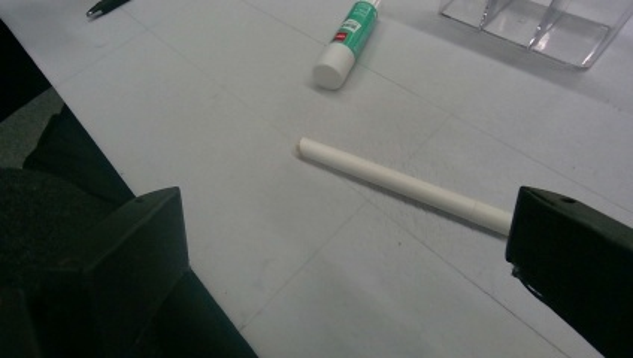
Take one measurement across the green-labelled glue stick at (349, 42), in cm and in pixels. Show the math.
Real span ≈ 2.3 cm
Edge pixels: (335, 35), (361, 49)
Apparent span = √((361 - 335)² + (49 - 35)²) = 30 px
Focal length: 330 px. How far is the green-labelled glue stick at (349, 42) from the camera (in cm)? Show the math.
Depth = focal length × real span / apparent span = 330 × 2.3 / 30 = 25.3 cm
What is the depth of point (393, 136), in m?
0.232
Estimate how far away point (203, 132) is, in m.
0.260
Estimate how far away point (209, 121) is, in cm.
26.5
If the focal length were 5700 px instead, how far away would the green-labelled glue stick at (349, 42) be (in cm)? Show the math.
Depth = focal length × real span / apparent span = 5700 × 2.3 / 30 = 437.0 cm
